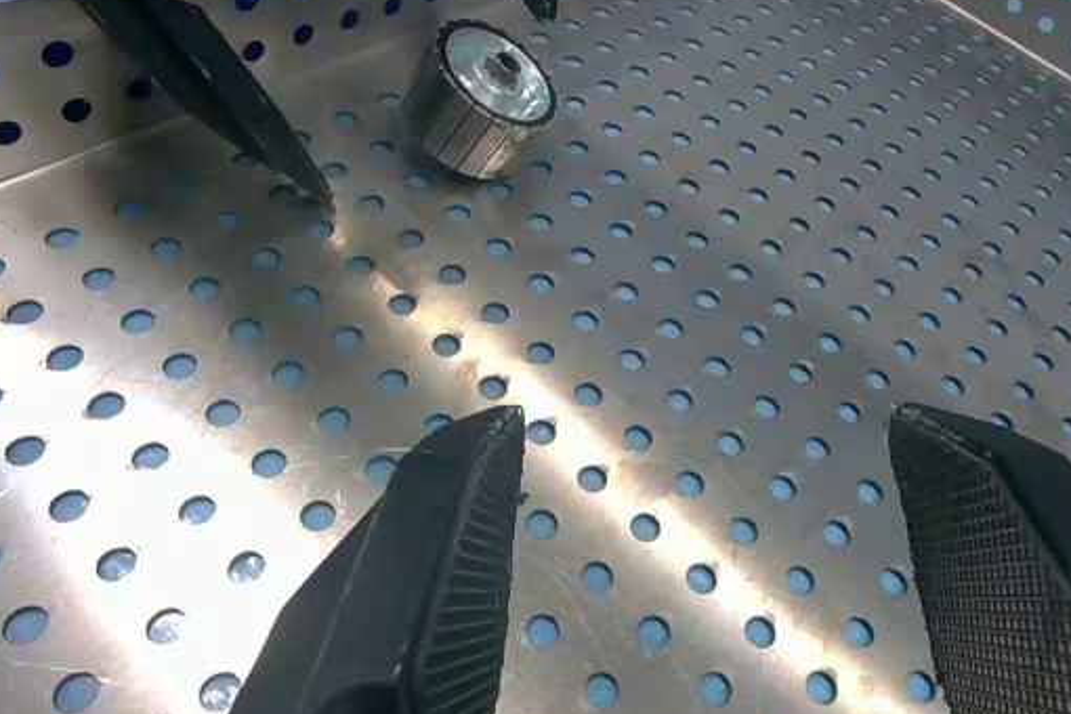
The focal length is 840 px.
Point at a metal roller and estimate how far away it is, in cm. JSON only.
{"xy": [479, 97], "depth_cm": 22.4}
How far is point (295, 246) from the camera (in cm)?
21.0
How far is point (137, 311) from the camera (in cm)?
18.8
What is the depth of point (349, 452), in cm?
18.1
